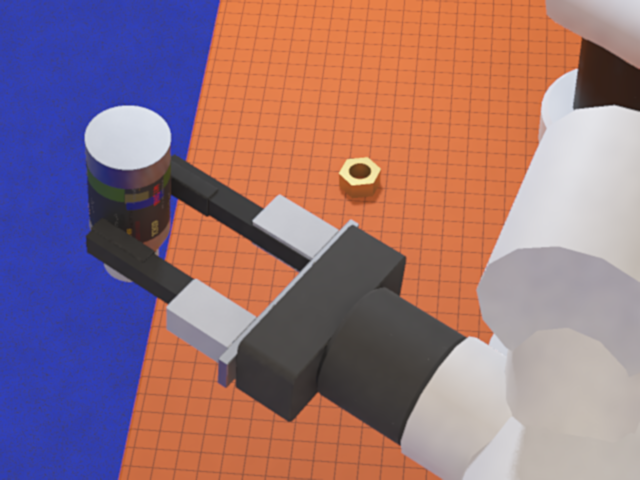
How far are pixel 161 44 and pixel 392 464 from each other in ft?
4.973

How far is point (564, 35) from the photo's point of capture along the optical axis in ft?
4.347

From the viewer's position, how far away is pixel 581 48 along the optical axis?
3.856ft

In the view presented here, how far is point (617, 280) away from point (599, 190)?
45 mm

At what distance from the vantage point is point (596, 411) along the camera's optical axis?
2.556 ft

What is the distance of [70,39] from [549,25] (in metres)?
1.288

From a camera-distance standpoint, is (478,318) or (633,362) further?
(478,318)

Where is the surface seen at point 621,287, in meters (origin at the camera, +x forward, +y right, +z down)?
(0.741, 0.130, 0.020)

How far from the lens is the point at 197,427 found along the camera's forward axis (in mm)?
1076

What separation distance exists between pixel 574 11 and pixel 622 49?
1.60 inches

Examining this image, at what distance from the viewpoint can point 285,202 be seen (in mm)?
899

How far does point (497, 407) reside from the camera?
2.628 ft

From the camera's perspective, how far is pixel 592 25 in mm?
1127

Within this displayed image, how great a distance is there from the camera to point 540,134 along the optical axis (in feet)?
4.040

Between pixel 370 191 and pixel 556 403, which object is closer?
pixel 556 403

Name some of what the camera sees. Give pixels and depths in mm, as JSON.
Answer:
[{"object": "bottle", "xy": [130, 174], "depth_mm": 854}]

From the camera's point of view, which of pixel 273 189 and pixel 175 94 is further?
pixel 175 94

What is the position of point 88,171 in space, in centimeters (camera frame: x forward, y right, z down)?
(87.2, -11.7, -3.5)
